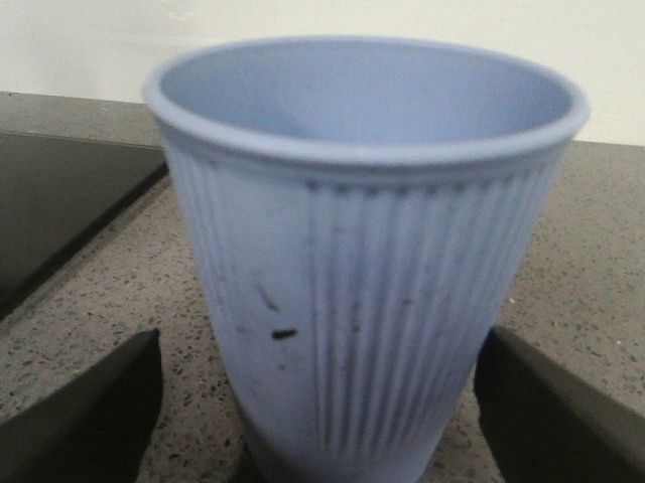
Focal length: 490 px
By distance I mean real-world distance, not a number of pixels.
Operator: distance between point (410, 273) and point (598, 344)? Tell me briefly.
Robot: Approximately 159 mm.
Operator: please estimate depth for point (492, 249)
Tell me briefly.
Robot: Estimated at 69 mm.
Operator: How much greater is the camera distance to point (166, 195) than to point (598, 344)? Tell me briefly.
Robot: Something like 97 mm.
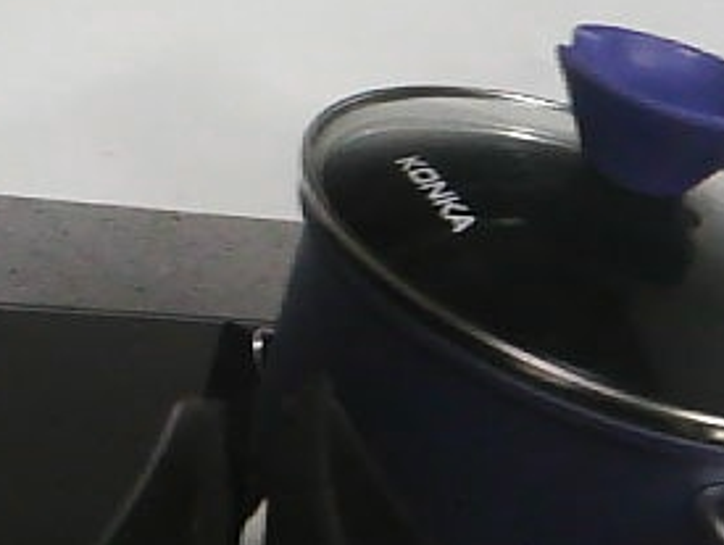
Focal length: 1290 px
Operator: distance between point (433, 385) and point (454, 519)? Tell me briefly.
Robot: Approximately 32 mm.
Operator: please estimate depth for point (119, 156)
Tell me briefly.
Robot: Estimated at 594 mm.
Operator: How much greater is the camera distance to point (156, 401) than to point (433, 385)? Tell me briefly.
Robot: Something like 189 mm.
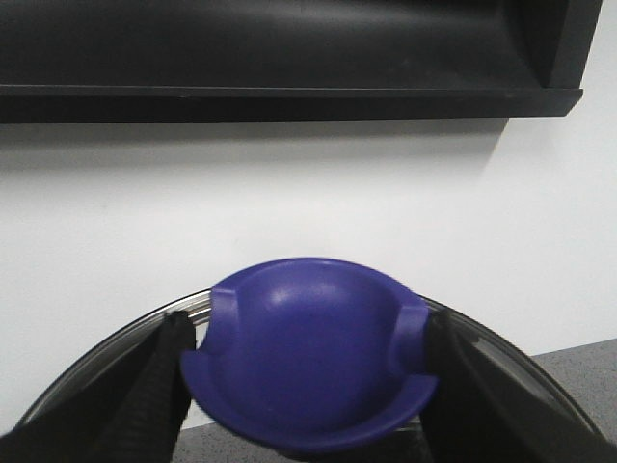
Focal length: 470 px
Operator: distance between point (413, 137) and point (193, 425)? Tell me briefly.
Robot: Approximately 343 mm.
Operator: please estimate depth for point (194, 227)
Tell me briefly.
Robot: Estimated at 396 mm.
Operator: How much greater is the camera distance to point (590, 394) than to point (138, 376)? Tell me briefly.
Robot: Something like 431 mm.
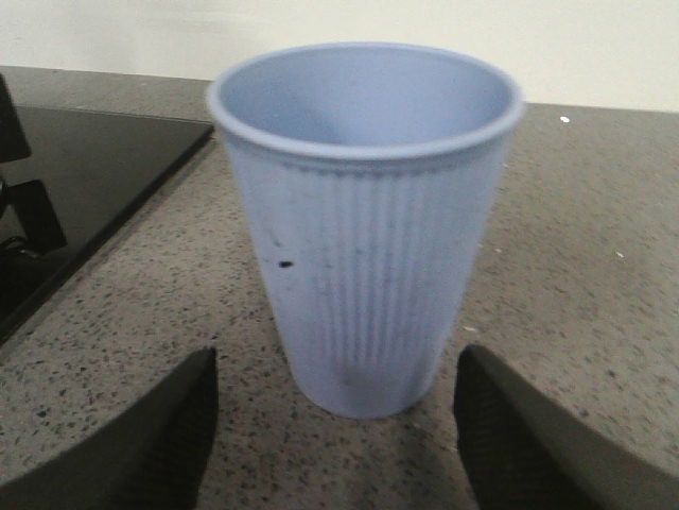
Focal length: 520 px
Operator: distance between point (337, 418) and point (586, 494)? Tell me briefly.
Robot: Approximately 126 mm.
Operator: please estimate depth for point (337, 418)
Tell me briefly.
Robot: Estimated at 181 mm.
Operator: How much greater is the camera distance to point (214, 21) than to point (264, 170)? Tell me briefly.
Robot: Something like 312 mm.
